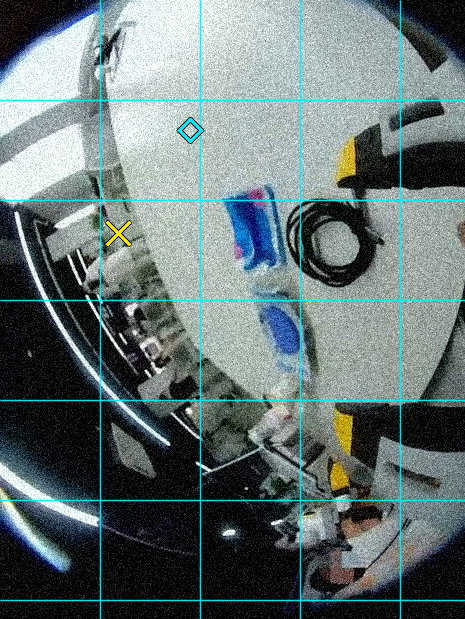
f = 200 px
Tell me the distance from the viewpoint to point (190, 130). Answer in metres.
0.30
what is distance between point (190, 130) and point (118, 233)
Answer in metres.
3.02
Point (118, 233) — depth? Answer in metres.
2.63
